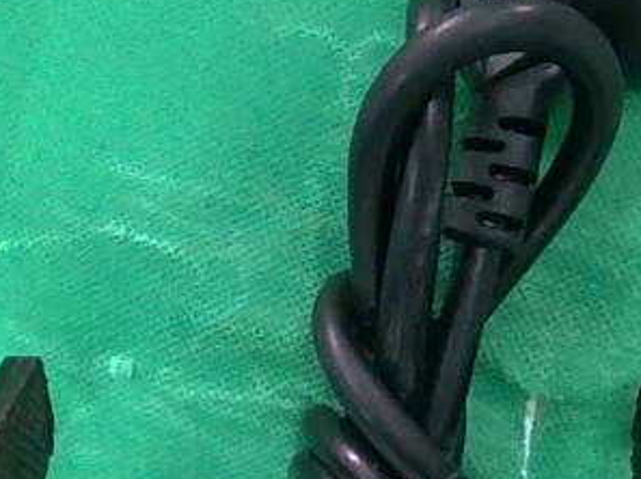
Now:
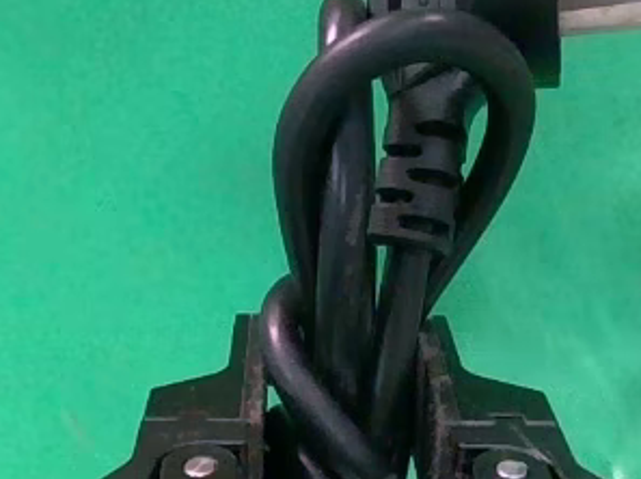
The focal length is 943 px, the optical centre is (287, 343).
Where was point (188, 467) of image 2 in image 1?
on the gripper
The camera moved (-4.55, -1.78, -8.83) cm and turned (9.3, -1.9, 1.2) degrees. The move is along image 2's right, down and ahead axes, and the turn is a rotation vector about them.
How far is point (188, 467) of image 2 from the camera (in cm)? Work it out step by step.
Same point in image 1: it moves with the camera, so can't triangulate
Depth: about 12.0 cm
